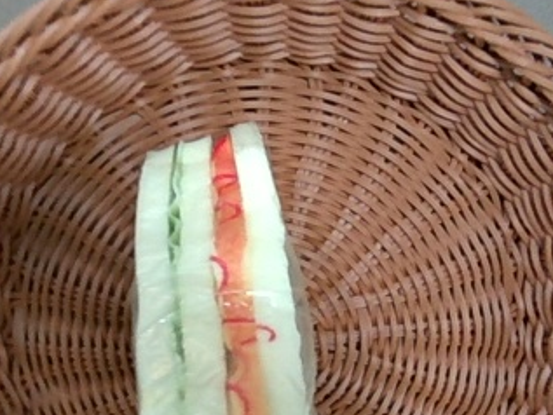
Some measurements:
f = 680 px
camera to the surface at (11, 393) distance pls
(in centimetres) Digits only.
27.5

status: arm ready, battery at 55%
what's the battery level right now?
the battery is at 55%.

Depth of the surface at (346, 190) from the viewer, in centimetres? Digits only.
27.4

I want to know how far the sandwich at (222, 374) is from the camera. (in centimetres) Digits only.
18.6

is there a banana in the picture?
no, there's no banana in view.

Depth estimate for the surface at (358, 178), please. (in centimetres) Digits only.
27.5

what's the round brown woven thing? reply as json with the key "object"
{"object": "wicker basket"}

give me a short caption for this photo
wrapped sandwich in a wicker basket

